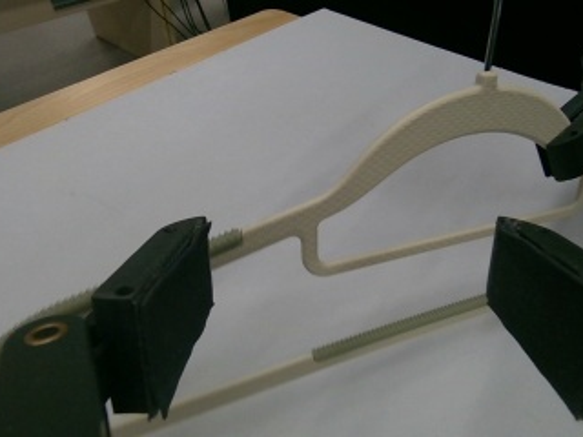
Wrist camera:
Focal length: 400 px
[request] Q: distance between the surface at <496, 212> and the surface at <399, 284>?
[A] 110 mm [B] 205 mm
[reply] A
[request] Which of the surface at <554, 284> and the surface at <157, 175> is at the front, depth-wise?
[A] the surface at <554, 284> [B] the surface at <157, 175>
[reply] A
[request] Q: distance between the surface at <11, 46> and the surface at <458, 141>?
[A] 3248 mm [B] 2151 mm
[reply] B
[request] Which of the surface at <399, 284> and the surface at <458, 141> is at the greater distance from the camera?
[A] the surface at <399, 284> [B] the surface at <458, 141>
[reply] B
[request] how far away is the surface at <11, 46> from the camera in this shot
[A] 1824 mm [B] 6437 mm [C] 12093 mm [D] 3426 mm
[reply] A
